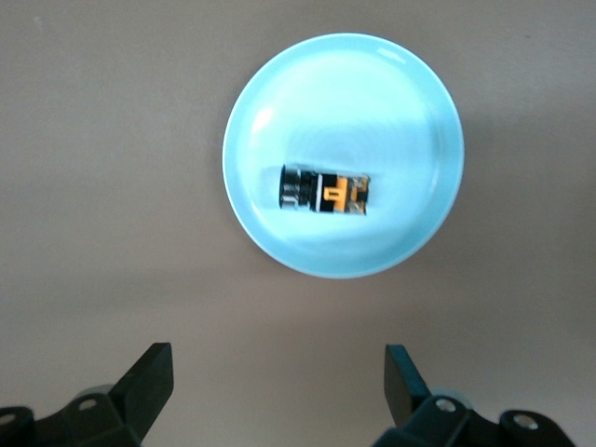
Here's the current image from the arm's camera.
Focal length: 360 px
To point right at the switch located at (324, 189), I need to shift 3 cm to the right and 8 cm up.
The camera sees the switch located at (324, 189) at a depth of 26 cm.
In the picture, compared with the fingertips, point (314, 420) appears lower.
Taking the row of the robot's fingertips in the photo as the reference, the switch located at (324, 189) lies above it.
